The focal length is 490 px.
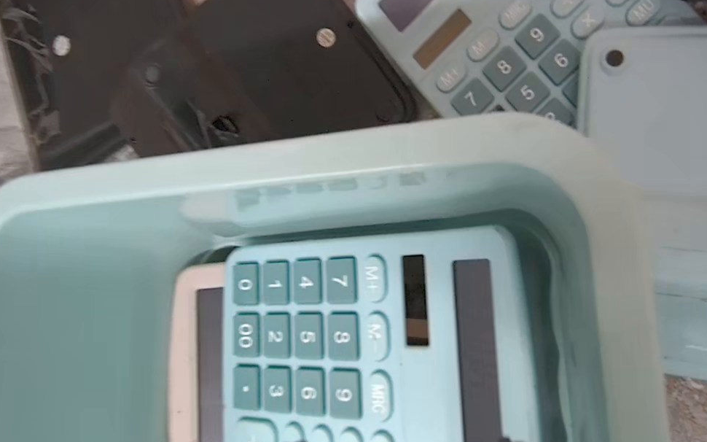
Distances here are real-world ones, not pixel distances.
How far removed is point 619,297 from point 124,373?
19.9 centimetres

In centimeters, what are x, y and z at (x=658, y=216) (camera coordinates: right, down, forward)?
(12.6, -0.2, 18.9)

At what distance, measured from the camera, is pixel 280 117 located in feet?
0.867

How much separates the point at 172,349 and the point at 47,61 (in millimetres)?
206

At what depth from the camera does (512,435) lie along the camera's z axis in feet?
0.570

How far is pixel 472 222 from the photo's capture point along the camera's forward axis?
0.623 ft

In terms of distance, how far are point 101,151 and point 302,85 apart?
0.477 ft

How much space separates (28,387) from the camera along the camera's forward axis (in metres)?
0.186

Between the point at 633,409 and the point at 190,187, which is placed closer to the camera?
the point at 633,409

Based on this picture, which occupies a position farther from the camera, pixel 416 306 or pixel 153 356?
pixel 153 356

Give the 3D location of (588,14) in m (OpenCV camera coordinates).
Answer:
(0.116, -0.095, 0.224)

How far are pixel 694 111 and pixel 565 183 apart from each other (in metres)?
0.132

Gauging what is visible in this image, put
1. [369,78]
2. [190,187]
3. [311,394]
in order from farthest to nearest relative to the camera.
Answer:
[369,78] > [311,394] > [190,187]

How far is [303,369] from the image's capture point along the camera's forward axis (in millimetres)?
213

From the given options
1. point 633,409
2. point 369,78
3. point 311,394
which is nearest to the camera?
point 633,409

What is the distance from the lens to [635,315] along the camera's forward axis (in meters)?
0.102

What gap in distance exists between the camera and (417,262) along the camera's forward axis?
0.193 metres

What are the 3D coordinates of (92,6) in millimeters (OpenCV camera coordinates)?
(-160, -125, 316)

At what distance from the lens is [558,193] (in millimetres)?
115

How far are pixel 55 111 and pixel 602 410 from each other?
1.131 feet

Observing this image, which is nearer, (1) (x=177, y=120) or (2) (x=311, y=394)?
(2) (x=311, y=394)

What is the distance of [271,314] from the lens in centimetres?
22.3

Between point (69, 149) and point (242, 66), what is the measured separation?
14.0 centimetres
